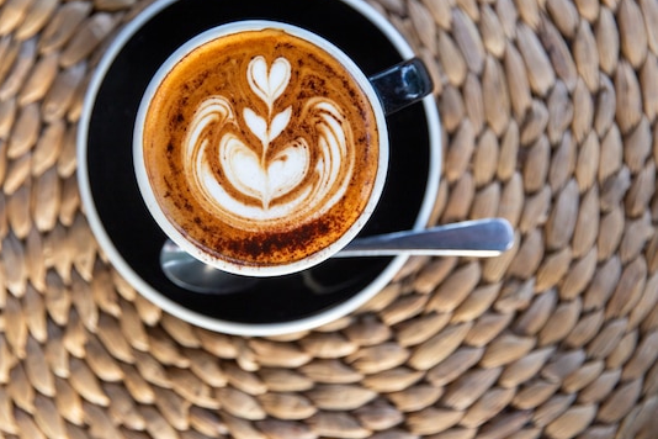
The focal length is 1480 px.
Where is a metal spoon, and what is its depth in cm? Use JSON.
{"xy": [365, 246], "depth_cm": 57.7}
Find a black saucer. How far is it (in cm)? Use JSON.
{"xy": [120, 137], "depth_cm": 58.3}
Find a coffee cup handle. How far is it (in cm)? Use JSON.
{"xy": [402, 84], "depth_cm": 56.8}
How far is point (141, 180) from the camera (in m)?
0.564
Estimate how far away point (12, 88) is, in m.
0.591
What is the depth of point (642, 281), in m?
0.605
